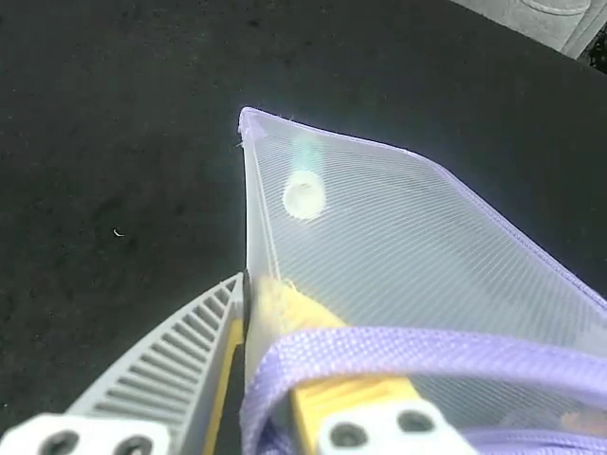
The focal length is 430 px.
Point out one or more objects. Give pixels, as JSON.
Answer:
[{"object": "pouch", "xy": [398, 245]}]

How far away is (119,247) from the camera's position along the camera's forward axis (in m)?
0.262

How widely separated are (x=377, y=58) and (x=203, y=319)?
0.835ft

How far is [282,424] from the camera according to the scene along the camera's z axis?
0.296ft

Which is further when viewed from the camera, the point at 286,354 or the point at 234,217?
the point at 234,217

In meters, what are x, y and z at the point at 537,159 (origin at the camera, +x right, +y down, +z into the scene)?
(0.167, -0.042, 0.297)

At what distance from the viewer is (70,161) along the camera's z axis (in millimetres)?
273

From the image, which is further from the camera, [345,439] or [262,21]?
[262,21]

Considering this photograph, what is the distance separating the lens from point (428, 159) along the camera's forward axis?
29.1 cm

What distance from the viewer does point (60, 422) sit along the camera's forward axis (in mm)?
72

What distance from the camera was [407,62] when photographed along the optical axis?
307mm

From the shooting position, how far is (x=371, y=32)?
1.016ft

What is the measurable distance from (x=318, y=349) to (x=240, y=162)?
0.207m

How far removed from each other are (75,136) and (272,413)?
9.83 inches

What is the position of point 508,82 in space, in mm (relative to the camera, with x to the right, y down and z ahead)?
(154, -99, 309)

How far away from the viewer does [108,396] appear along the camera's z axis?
8.2 centimetres

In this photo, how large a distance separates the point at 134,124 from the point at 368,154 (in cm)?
15.4
